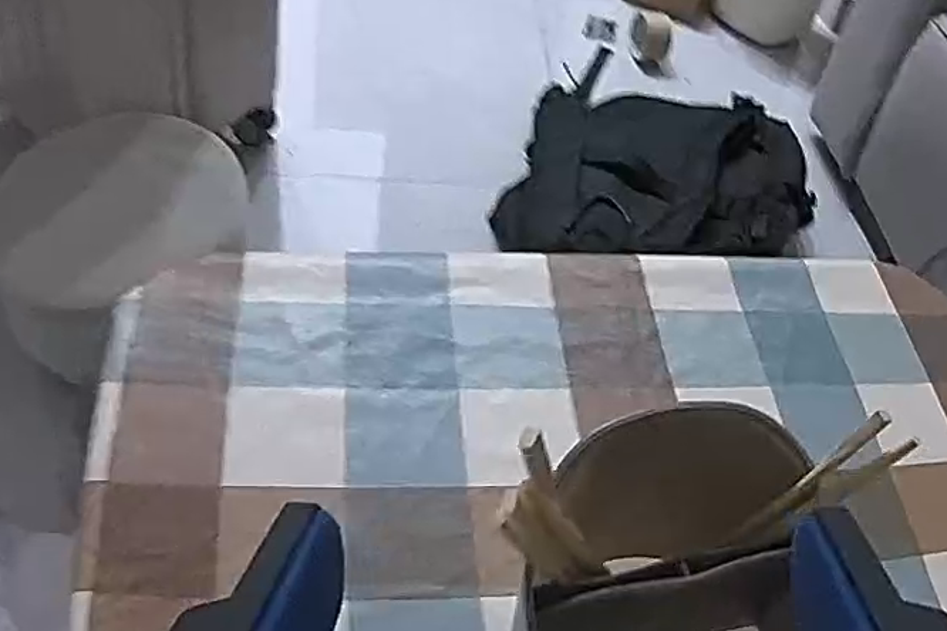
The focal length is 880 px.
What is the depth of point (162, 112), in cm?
92.3
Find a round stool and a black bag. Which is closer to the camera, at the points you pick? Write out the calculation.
Round stool: at (110, 203), depth ≈ 75.2 cm
Black bag: at (623, 171), depth ≈ 110.6 cm
Compare the depths: 75.2 < 110.6
Answer: round stool
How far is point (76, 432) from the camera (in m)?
0.77
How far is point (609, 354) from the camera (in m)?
0.53
